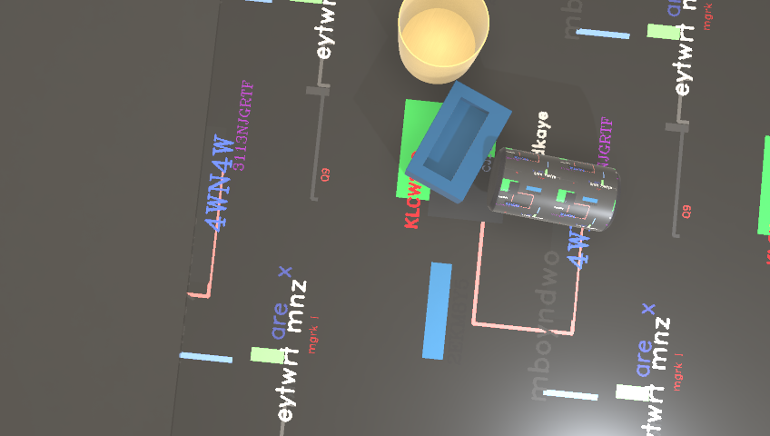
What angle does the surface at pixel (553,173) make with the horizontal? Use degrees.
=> 23 degrees
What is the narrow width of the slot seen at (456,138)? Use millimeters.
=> 33 mm
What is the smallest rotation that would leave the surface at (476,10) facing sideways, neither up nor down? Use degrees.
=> 2 degrees
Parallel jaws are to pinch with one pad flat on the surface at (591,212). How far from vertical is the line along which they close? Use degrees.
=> 33 degrees
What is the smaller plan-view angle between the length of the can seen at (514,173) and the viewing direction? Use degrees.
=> 82 degrees
